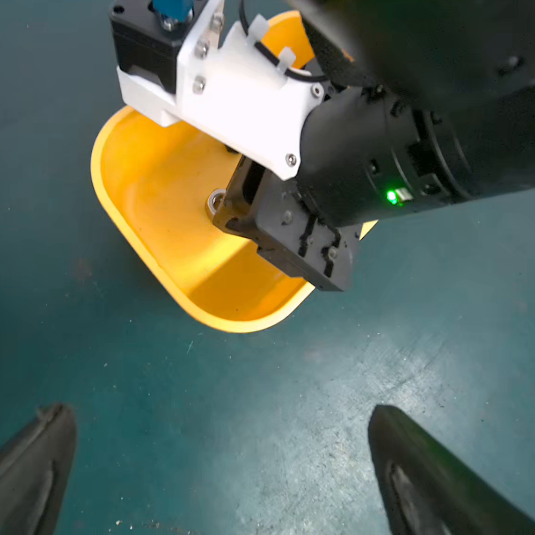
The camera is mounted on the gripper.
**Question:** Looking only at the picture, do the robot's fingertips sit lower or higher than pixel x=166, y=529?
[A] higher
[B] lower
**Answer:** [A] higher

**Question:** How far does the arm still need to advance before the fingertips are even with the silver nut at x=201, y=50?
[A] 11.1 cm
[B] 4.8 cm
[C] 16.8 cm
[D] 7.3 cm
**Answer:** [D] 7.3 cm

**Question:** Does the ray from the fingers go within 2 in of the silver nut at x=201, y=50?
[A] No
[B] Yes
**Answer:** [A] No

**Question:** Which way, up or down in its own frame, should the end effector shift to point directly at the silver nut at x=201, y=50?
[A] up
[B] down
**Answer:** [A] up

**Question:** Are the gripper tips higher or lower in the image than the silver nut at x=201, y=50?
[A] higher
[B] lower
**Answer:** [B] lower

